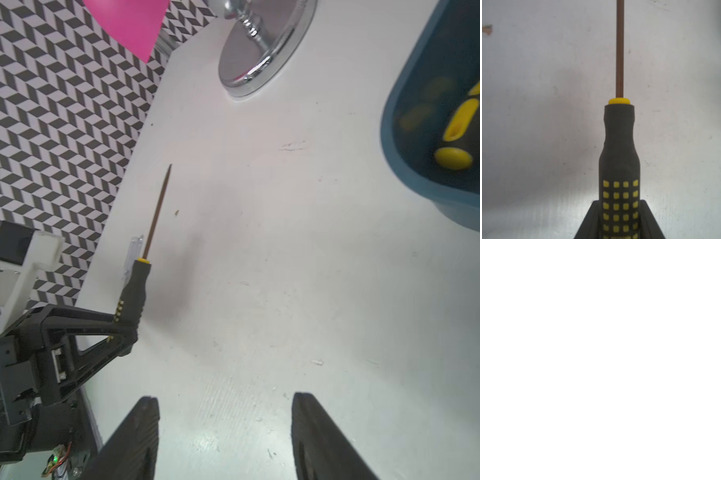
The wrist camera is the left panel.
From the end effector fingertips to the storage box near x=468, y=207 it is 11.5 cm.
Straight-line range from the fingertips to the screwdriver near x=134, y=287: 19.7 cm.
